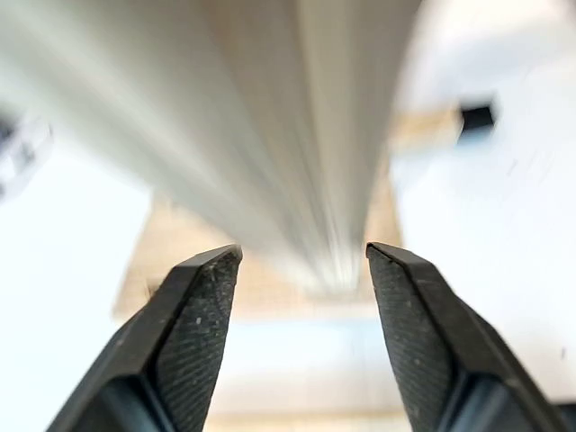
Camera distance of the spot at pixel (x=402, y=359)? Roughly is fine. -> About 7 cm.
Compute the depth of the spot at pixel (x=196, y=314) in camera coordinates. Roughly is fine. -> About 7 cm.
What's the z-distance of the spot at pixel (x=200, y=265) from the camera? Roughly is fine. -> About 8 cm.
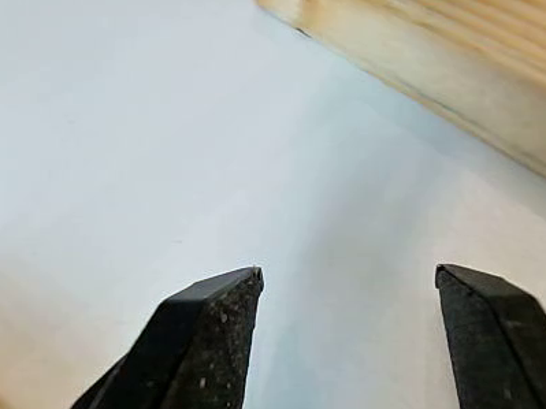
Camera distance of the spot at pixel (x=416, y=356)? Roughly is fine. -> About 10 cm.
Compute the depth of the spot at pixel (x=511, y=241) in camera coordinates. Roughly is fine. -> About 11 cm.
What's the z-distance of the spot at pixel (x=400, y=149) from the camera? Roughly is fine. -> About 13 cm.
